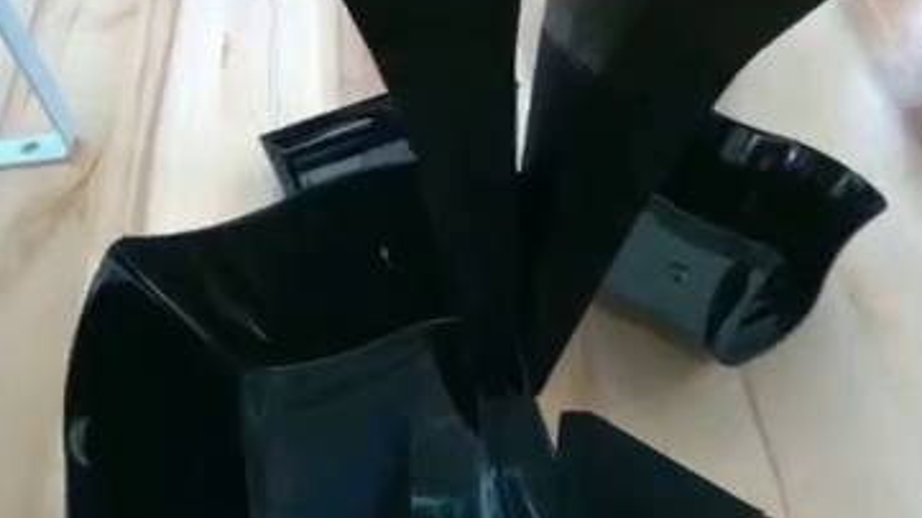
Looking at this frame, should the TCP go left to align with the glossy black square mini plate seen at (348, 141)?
yes
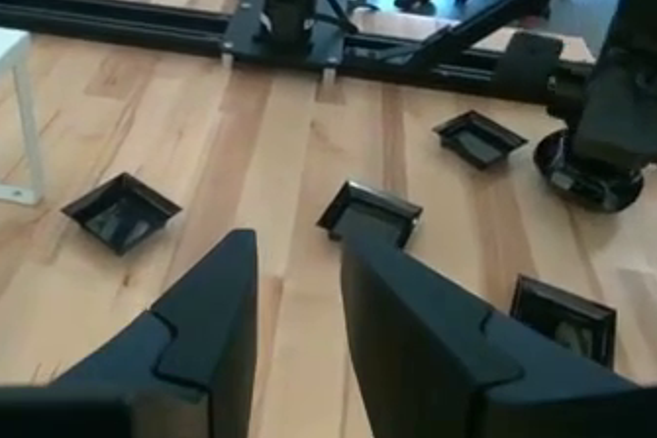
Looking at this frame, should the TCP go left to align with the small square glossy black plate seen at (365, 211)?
no
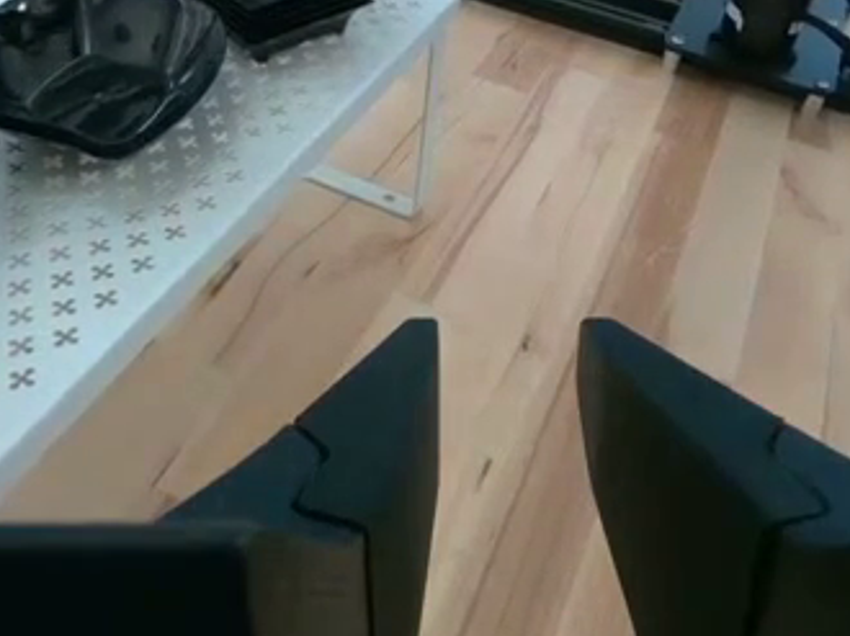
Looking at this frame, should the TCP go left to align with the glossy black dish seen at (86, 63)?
yes
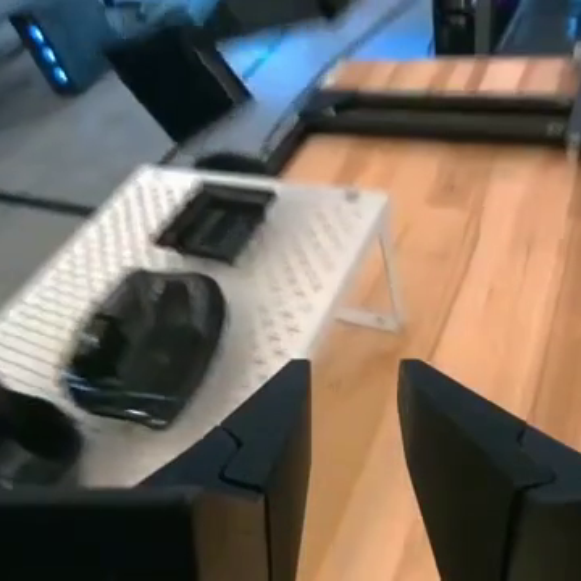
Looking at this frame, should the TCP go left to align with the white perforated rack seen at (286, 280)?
yes
